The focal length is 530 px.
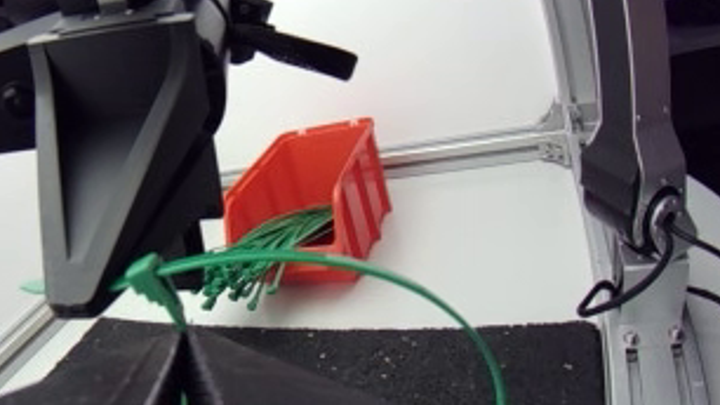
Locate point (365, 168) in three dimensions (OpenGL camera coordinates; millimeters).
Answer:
(8, 42, -675)

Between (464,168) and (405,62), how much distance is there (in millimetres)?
177

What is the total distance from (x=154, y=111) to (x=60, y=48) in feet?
0.12

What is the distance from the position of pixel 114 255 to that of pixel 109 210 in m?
0.01

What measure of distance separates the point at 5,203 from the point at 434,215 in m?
0.60

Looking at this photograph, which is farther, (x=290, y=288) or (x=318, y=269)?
(x=290, y=288)

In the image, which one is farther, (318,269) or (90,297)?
(318,269)

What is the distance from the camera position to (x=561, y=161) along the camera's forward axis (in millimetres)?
725

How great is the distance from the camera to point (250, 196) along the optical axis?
64.5 centimetres

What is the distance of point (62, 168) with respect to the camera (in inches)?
4.38

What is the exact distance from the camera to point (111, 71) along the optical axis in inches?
5.05

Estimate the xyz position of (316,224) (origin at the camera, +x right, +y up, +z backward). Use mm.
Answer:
(-52, -27, -638)

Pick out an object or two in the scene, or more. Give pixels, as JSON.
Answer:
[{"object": "tie", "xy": [452, 314]}]

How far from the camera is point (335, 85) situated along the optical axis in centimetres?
82.0

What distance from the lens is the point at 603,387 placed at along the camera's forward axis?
374 millimetres

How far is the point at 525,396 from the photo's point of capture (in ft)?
1.28

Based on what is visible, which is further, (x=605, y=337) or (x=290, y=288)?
(x=290, y=288)

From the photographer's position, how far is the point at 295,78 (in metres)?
0.83
